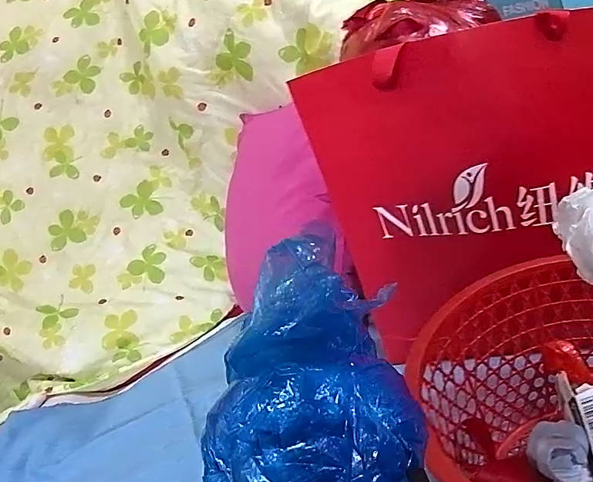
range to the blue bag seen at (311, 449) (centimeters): 9.5
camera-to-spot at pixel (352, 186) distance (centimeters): 43.9
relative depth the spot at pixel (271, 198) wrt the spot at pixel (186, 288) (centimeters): -39.4
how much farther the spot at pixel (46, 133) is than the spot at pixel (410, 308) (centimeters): 59.1
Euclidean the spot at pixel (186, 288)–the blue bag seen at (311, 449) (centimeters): 97.8
